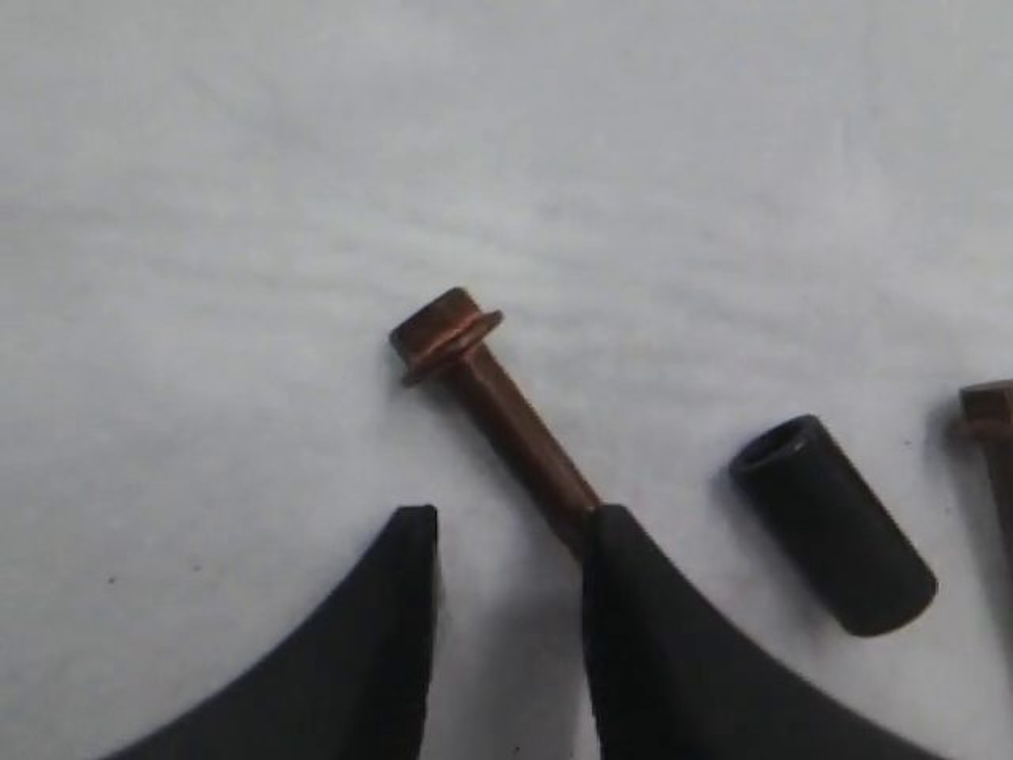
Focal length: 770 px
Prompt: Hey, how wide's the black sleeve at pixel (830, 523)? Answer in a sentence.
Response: The width across the black sleeve at pixel (830, 523) works out to 1.8 centimeters.

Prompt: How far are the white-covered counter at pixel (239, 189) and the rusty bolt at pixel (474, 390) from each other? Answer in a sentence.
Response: A straight line from the white-covered counter at pixel (239, 189) to the rusty bolt at pixel (474, 390) would be 5.2 centimeters long.

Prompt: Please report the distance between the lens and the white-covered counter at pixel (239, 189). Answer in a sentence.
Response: The white-covered counter at pixel (239, 189) lies at roughly 13.0 centimeters from the camera.

